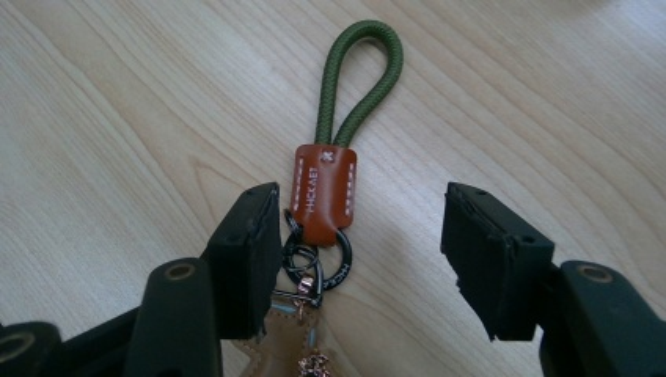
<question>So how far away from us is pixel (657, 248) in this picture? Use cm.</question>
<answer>14.0 cm.</answer>
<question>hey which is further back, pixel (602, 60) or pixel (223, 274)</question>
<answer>Pixel (602, 60).</answer>
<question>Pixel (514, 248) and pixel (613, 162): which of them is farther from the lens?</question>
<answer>Pixel (613, 162).</answer>
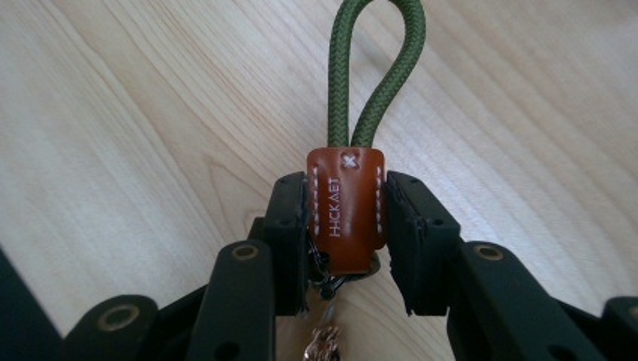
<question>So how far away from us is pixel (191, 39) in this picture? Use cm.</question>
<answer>15.5 cm.</answer>
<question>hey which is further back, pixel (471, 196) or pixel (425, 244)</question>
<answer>Pixel (471, 196).</answer>
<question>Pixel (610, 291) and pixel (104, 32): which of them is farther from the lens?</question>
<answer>Pixel (104, 32).</answer>
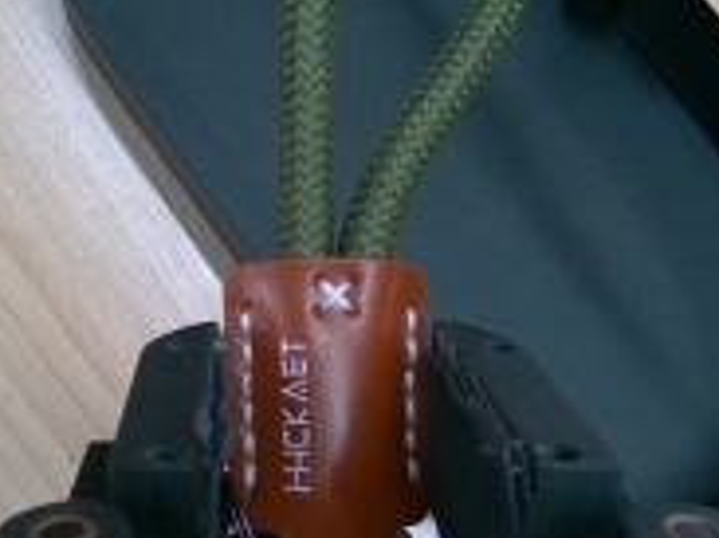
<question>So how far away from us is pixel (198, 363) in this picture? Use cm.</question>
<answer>9.2 cm.</answer>
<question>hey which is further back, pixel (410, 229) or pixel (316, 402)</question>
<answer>Pixel (410, 229).</answer>
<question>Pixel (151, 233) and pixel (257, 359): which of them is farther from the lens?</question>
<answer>Pixel (151, 233).</answer>
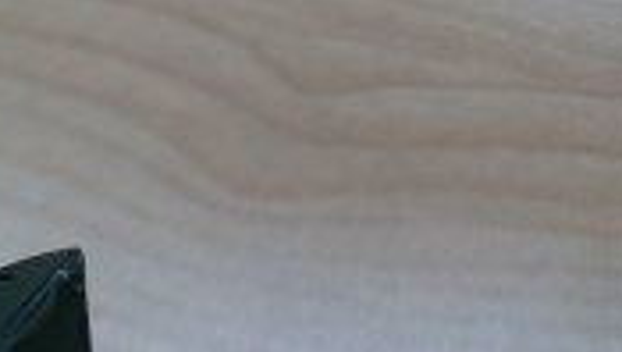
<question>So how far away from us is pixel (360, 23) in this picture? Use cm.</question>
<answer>16.1 cm.</answer>
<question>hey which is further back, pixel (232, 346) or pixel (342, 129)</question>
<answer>Pixel (342, 129).</answer>
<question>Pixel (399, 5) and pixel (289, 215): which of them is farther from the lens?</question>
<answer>Pixel (399, 5).</answer>
